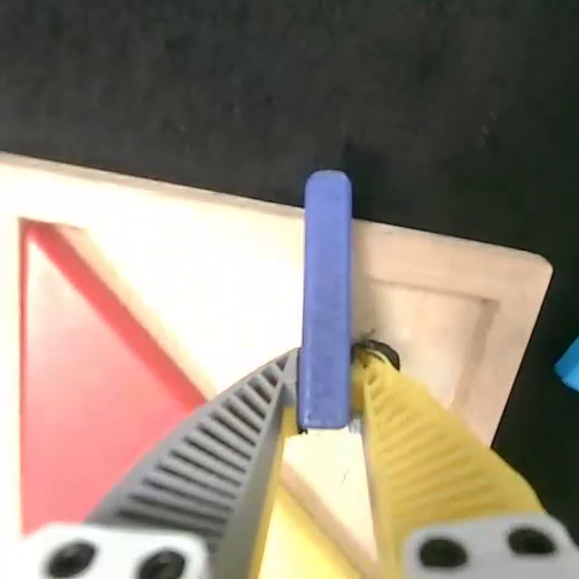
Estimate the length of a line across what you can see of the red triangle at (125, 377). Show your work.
Physical size: about 3.5 cm
Edge pixels: (21, 377), (188, 377)
Size in pixels = 188 - 21 = 167 px
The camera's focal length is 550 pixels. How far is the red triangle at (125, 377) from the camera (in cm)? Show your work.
Distance from the camera = focal length * physical size / size in pixels = 550 * 3.5 / 167 = 11.5 cm
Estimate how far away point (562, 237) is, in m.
0.114
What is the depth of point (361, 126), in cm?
10.4
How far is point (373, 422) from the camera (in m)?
0.102
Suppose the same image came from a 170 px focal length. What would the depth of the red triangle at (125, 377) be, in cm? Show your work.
Distance from the camera = focal length * physical size / size in pixels = 170 * 3.5 / 167 = 3.6 cm
